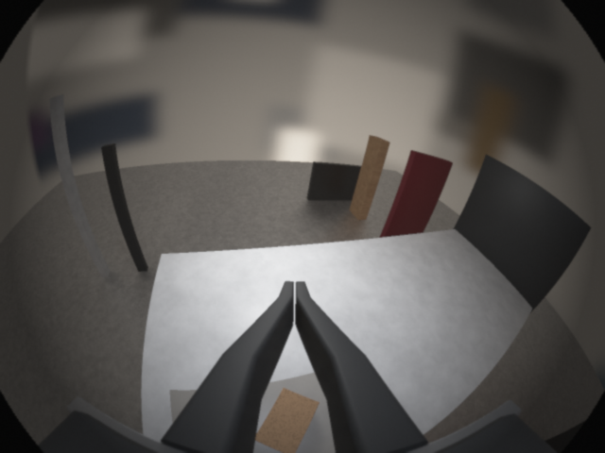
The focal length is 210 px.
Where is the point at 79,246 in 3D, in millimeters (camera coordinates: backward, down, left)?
(-1497, 235, 2571)

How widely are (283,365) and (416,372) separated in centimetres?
33.7

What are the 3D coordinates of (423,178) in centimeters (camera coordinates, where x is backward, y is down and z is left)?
(-124.9, -32.0, -81.3)

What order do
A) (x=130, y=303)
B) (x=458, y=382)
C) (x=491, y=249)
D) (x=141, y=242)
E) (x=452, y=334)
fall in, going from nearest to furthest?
(x=458, y=382), (x=452, y=334), (x=491, y=249), (x=130, y=303), (x=141, y=242)

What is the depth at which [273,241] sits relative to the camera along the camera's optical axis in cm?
222.7

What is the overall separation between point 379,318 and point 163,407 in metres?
0.587

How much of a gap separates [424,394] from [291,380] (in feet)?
1.088

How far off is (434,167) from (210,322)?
4.914ft

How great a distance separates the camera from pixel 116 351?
0.895m

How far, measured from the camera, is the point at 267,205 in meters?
2.838

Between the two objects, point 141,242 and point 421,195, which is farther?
point 141,242

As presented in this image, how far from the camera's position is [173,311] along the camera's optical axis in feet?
1.490

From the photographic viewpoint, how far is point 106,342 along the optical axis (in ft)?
2.983

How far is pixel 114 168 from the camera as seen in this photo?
101.1 cm

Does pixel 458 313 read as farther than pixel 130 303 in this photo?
No

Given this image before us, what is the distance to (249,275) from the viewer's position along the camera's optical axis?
24.22 inches

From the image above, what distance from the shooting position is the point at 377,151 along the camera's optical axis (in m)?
2.350
